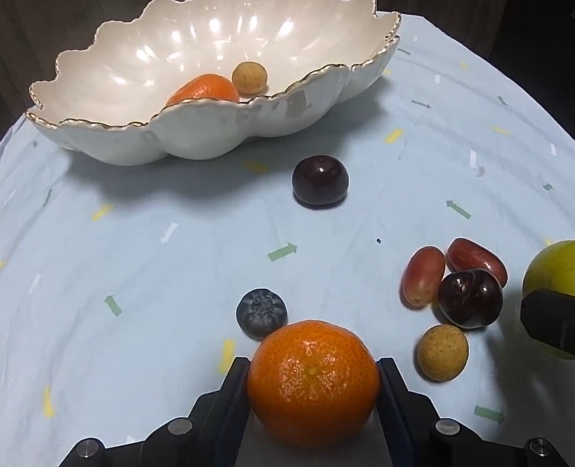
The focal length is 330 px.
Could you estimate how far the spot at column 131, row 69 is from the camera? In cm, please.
about 26.4 centimetres
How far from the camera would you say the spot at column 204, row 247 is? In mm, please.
about 160 millimetres
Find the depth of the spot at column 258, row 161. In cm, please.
about 19.5 centimetres
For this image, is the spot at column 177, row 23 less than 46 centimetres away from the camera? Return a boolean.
true
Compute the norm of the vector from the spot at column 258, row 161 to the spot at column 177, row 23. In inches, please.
about 8.9 inches
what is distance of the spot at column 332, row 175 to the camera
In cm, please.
about 16.1 centimetres
